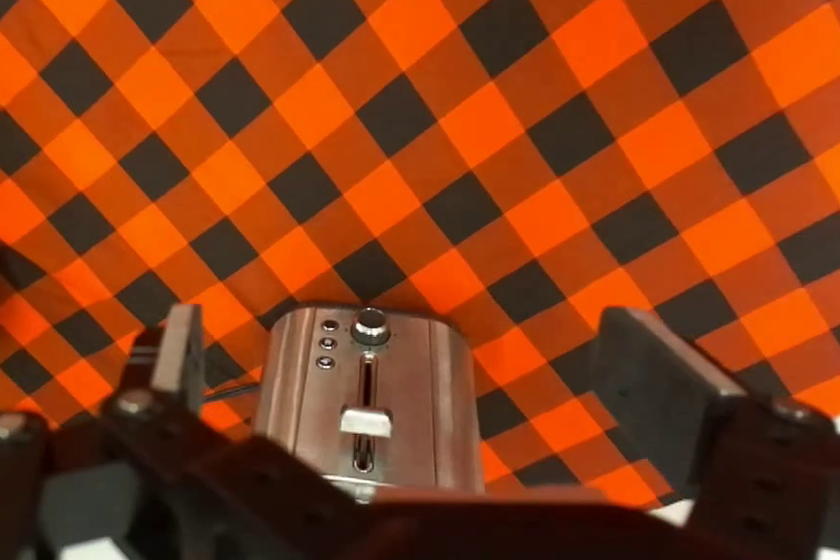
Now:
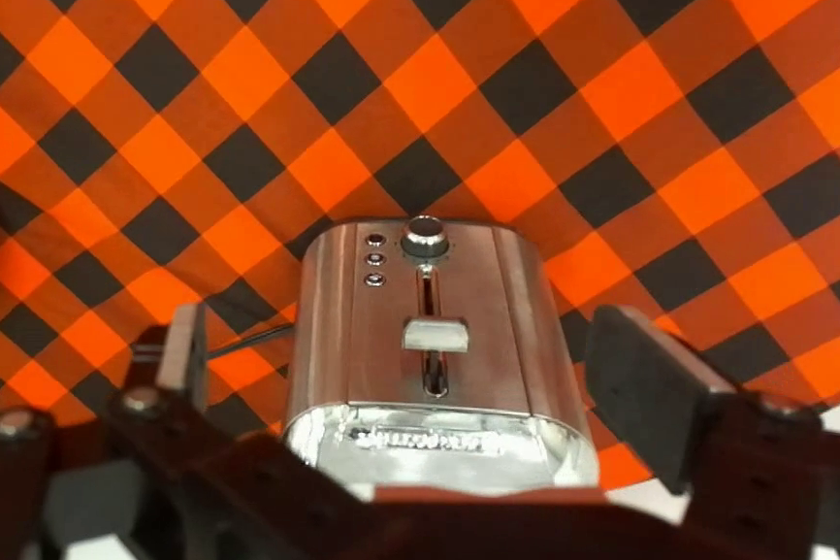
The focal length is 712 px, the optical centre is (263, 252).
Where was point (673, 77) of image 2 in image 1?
[580, 210]
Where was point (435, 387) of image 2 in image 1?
[362, 464]
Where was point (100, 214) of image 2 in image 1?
[97, 280]
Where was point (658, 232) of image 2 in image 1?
[568, 331]
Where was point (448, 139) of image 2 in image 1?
[396, 243]
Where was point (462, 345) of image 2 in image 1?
[386, 431]
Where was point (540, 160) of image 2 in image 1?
[472, 266]
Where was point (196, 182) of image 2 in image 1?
[182, 261]
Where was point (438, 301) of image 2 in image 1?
[376, 385]
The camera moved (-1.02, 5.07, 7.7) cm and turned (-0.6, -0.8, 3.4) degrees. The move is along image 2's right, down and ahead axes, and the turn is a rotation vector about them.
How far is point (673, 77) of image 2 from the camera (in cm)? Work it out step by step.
Match in image 1: (580, 210)
Lens distortion: small
Without the rotation = (580, 210) rotated by (0.6, 0.8, -3.4) degrees = (589, 183)
Disparity in y = 183 − 77 = 106 px
Pixels from centre = 183 − 252 = -69 px
Depth = (focal length × move down − pixels from centre × move ahead) / disparity = (712 × 5.07 − (-69) × 7.7) / 106 = (3609.84 − (-531.3)) / 106 = 4141.14 / 106 = 39.1 cm
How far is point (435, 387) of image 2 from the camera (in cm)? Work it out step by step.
Match in image 1: (362, 464)
Lens distortion: small
Without the rotation = (362, 464) rotated by (0.6, 0.8, -3.4) degrees = (384, 450)
Disparity in y = 450 − 387 = 63 px
Pixels from centre = 450 − 252 = 198 px
Depth = (focal length × move down − pixels from centre × move ahead) / disparity = (712 × 5.07 − 198 × 7.7) / 63 = (3609.84 − 1524.6) / 63 = 2085.24 / 63 = 33.1 cm
